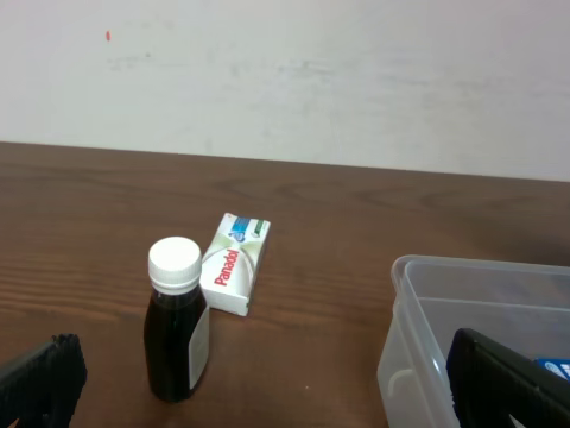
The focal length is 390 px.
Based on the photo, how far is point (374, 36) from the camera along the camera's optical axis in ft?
1.73

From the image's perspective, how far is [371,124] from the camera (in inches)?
23.44

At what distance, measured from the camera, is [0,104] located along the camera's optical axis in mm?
547

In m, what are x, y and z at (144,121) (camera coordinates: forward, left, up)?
(0.575, 0.215, 0.141)

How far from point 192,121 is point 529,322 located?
48.1 centimetres

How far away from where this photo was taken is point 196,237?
42.1cm

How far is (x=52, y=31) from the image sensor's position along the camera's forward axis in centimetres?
50.0

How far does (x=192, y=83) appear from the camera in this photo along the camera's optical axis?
21.58 inches

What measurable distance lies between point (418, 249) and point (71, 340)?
0.42m

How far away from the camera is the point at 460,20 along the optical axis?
525 millimetres

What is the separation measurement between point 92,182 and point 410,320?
1.472 ft

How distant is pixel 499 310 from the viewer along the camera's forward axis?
27.5 cm

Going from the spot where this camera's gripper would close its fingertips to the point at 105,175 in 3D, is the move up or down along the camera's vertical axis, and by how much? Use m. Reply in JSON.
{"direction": "up", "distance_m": 0.088}

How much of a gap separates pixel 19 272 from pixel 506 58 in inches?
25.68

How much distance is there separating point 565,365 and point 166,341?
0.28 metres

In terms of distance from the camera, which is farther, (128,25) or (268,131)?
(268,131)

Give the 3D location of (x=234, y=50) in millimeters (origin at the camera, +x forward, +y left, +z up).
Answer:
(528, 70, 225)

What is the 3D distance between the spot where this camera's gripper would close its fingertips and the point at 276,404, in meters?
0.20

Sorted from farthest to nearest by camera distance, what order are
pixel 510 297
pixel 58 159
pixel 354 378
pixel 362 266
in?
pixel 58 159, pixel 362 266, pixel 354 378, pixel 510 297

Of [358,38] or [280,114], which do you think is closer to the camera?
[358,38]

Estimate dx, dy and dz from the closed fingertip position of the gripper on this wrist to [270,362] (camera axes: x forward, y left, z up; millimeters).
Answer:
(200, 4, -79)

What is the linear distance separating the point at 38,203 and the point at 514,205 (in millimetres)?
646

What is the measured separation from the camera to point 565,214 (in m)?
0.57

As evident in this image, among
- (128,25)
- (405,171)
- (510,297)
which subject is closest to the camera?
(510,297)

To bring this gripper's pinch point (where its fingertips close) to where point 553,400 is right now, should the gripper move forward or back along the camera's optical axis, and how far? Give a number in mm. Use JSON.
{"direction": "back", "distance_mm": 30}

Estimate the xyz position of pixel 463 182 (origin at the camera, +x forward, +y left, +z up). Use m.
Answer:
(0.631, -0.282, 0.050)
